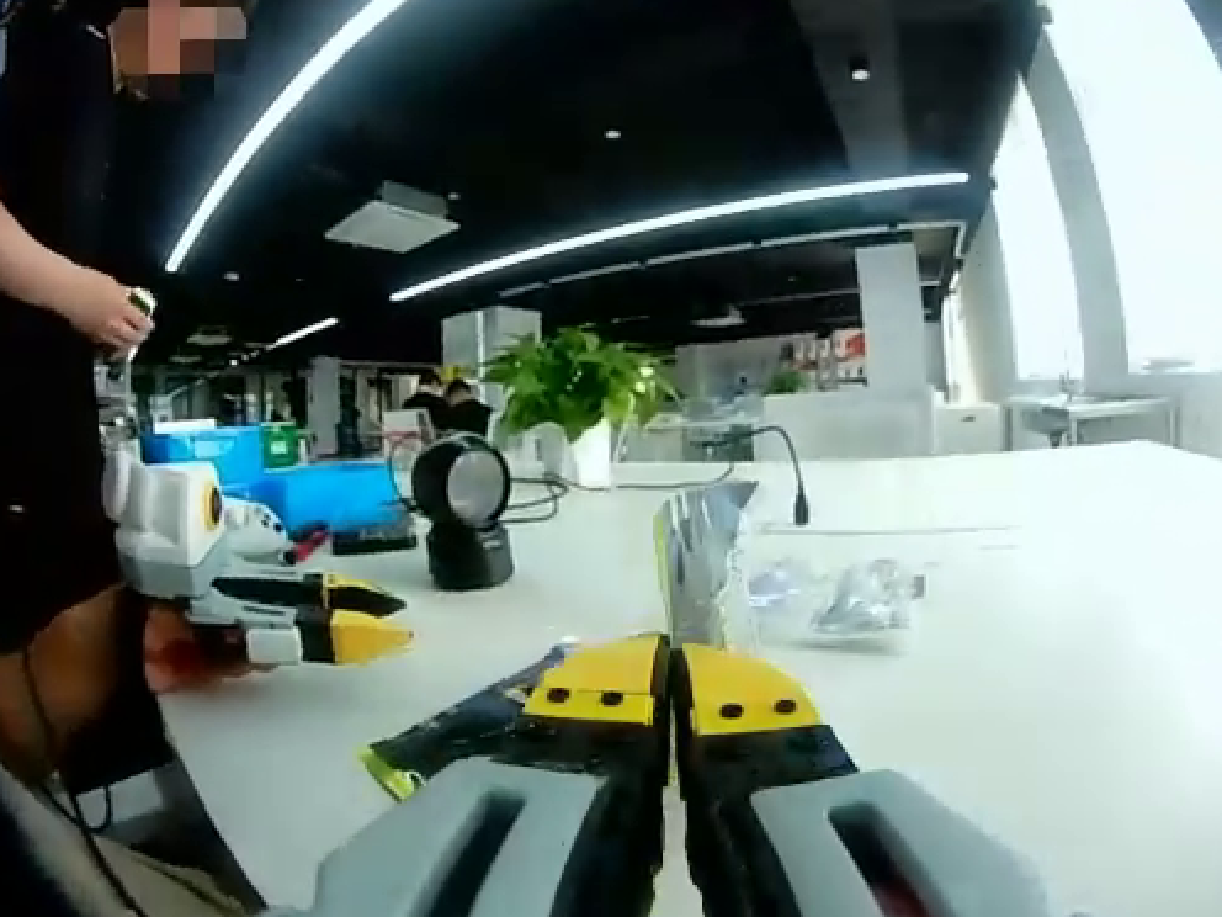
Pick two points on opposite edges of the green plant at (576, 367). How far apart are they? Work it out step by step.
True size ≈ 18.9 cm
Opposite edges: (569, 330), (589, 426)
Apparent size = √((589 - 569)² + (426 - 330)²) = 98 px
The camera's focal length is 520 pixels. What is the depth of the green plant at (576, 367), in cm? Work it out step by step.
Distance from the camera = focal length × true size / apparent size = 520 × 18.9 / 98 = 100.3 cm
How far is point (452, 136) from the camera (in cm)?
286.2
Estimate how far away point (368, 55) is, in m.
1.944
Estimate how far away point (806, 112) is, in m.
2.970
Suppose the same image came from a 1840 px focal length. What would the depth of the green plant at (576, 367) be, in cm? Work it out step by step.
Distance from the camera = focal length × true size / apparent size = 1840 × 18.9 / 98 = 354.9 cm
